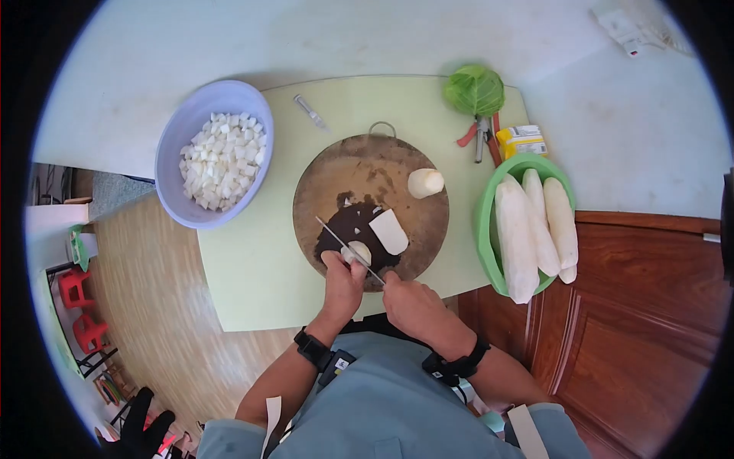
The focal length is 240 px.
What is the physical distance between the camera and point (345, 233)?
47.7cm

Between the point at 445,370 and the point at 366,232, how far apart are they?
0.988ft

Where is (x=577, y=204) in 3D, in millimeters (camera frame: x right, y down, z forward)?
(523, -59, 474)

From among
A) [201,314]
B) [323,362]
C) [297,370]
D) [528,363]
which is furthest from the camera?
[201,314]

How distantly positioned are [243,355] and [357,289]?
129.3 centimetres

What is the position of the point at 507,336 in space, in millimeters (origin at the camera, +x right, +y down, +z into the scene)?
(542, 476, 845)

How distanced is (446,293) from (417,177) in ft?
0.96

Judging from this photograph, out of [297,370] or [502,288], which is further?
[502,288]

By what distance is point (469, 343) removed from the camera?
28.3cm

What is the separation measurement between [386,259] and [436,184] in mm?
184

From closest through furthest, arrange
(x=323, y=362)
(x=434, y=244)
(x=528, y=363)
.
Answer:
(x=323, y=362)
(x=434, y=244)
(x=528, y=363)

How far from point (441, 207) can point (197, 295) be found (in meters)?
1.40

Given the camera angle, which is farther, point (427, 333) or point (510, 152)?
point (510, 152)

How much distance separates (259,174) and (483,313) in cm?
111.8

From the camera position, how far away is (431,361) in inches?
12.49

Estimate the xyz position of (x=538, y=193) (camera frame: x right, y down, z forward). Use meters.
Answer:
(0.371, -0.080, 0.472)

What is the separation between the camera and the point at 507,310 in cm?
83.6

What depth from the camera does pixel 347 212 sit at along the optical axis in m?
0.48

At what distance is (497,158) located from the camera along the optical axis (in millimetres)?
560

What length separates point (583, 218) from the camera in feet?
1.49

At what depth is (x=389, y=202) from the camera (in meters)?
0.49

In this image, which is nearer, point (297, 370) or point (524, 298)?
point (297, 370)

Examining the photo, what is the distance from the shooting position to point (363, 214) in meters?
0.48
